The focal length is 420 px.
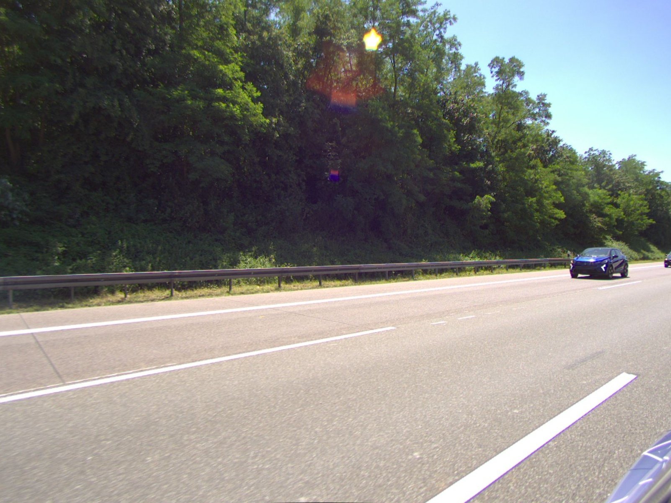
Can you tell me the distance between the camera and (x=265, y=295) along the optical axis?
13.0 metres

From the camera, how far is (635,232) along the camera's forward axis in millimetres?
70897

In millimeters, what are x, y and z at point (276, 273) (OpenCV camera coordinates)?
(-2086, 764, 14792)

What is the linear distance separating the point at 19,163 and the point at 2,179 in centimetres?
272

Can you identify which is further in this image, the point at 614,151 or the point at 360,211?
the point at 614,151

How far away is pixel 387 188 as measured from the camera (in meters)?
24.7

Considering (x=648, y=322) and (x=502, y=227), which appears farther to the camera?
(x=502, y=227)

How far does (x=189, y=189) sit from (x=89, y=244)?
526 cm

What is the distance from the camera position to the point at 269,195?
22.6 meters

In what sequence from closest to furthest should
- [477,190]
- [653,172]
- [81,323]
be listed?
1. [81,323]
2. [477,190]
3. [653,172]

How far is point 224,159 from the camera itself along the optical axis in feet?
71.4

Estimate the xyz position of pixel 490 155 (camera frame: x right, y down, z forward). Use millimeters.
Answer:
(13388, -8067, 36525)

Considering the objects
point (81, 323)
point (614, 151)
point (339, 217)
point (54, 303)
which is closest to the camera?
point (81, 323)

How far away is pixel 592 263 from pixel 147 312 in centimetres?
2099

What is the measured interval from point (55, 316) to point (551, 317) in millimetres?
10731

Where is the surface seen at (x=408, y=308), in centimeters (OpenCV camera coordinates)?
(177, 134, 1017)

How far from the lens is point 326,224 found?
77.6ft

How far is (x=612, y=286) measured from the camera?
16240 mm

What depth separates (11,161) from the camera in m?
17.1

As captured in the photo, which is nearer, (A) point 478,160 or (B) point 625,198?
(A) point 478,160

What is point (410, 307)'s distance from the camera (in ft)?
33.8

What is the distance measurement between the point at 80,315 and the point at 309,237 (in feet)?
43.4

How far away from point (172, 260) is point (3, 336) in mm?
8036
